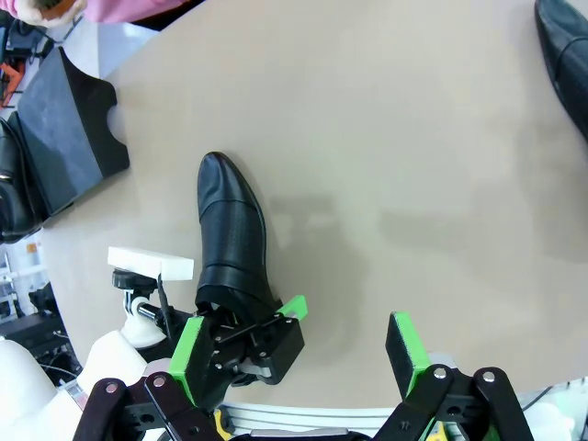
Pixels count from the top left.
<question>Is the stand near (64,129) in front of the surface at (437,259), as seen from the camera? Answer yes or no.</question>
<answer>no</answer>
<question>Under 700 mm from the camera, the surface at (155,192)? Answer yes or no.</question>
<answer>yes</answer>
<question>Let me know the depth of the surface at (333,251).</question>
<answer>approx. 372 mm</answer>
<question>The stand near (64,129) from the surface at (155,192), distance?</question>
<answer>approx. 200 mm</answer>
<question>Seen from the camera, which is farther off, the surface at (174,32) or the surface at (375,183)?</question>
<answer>the surface at (174,32)</answer>
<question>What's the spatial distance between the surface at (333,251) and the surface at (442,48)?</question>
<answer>approx. 252 mm</answer>
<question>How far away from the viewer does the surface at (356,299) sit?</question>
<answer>approx. 369 mm</answer>
